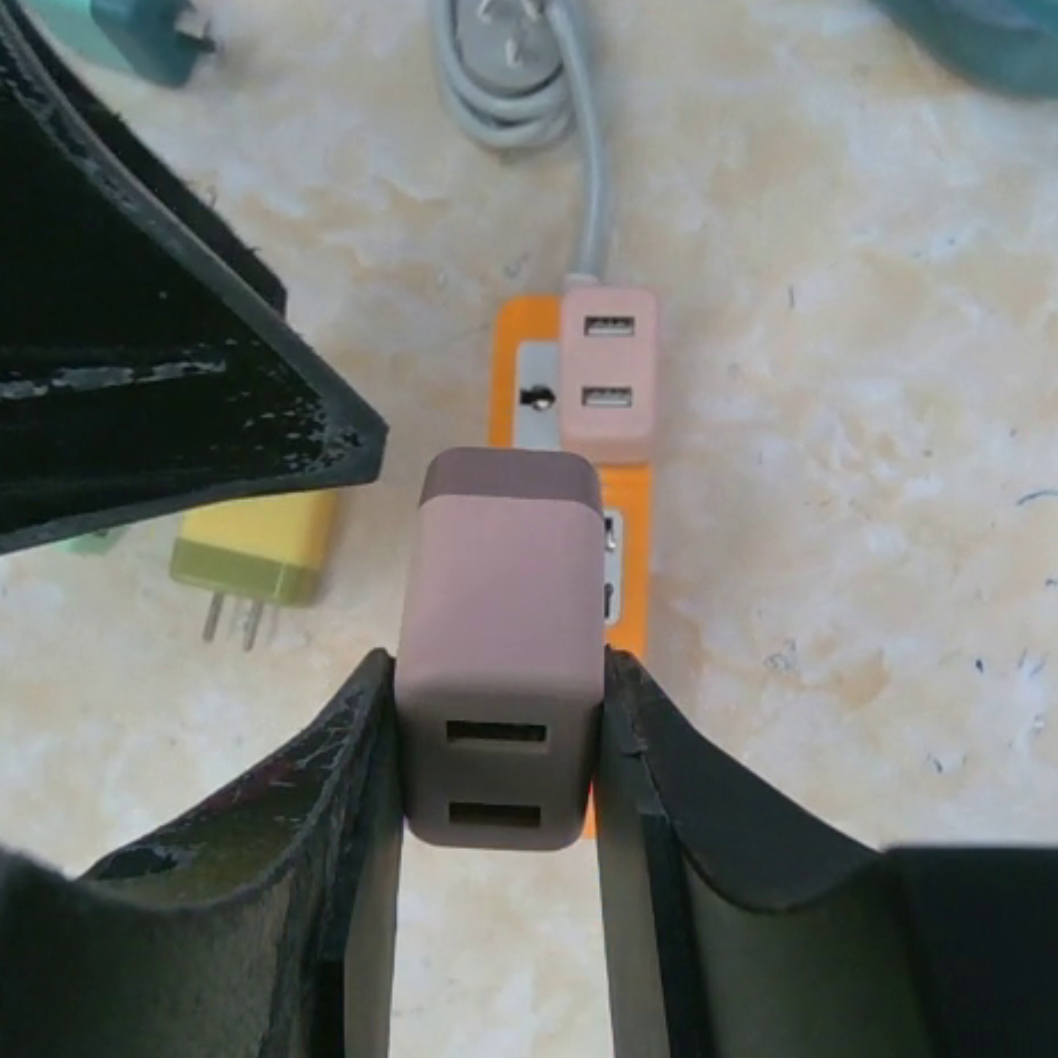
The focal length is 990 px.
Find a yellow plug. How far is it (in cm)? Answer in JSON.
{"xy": [251, 543], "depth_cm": 29.6}
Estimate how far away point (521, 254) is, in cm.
32.8
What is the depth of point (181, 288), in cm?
14.4
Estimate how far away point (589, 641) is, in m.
0.122
